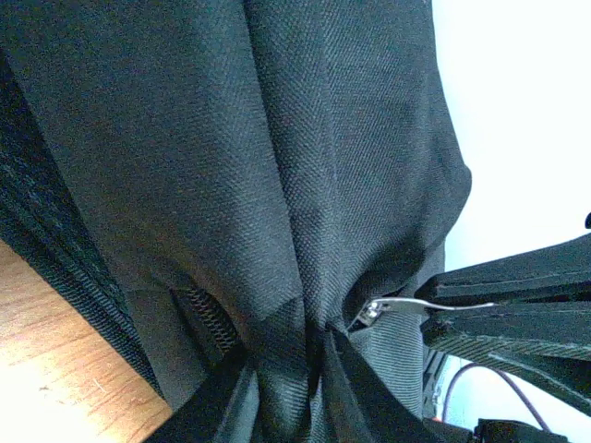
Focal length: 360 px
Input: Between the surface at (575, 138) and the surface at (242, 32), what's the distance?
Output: 24.7 inches
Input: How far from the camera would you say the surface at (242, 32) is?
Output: 2.7 inches
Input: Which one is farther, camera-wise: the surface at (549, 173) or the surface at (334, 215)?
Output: the surface at (549, 173)
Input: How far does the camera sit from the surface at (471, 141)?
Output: 23.3 inches
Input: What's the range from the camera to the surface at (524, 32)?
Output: 20.6 inches
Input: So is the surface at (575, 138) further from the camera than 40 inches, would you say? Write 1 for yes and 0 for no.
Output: 0
